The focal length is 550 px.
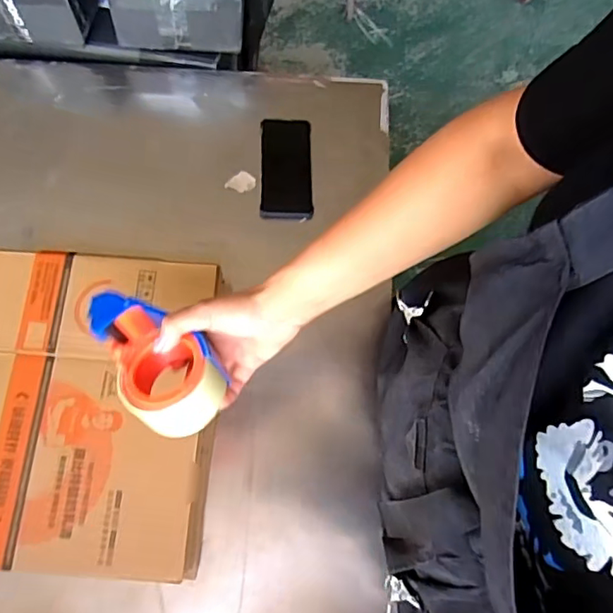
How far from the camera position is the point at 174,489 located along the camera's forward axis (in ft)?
2.016

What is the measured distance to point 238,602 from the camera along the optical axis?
619mm

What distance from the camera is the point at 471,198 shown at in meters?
0.433

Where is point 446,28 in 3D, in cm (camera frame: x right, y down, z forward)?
(54.7, -110.3, 215.2)

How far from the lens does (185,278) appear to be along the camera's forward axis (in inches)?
25.96

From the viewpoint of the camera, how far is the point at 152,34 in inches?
33.16

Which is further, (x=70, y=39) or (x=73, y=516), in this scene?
(x=70, y=39)

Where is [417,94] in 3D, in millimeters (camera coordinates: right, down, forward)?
(400, -775, 1983)

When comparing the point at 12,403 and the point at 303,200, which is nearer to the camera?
the point at 12,403

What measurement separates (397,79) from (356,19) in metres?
0.332

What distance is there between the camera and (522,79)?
2.096 metres

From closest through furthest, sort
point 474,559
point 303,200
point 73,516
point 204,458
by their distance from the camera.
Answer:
point 474,559
point 73,516
point 204,458
point 303,200

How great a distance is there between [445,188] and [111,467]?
0.455m

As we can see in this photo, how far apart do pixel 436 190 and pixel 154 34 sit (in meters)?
0.638

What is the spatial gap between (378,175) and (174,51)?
1.327ft

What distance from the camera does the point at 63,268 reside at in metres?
0.662

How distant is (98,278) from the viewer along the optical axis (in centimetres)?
65.7

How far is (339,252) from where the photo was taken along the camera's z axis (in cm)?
45.9

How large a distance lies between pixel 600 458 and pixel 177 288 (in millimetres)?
511

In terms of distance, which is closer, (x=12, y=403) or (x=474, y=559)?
(x=474, y=559)

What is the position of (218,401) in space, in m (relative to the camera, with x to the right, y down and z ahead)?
(-0.077, 0.080, 0.469)

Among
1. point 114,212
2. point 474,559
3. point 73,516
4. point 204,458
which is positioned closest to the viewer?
point 474,559

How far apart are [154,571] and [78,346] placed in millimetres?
261
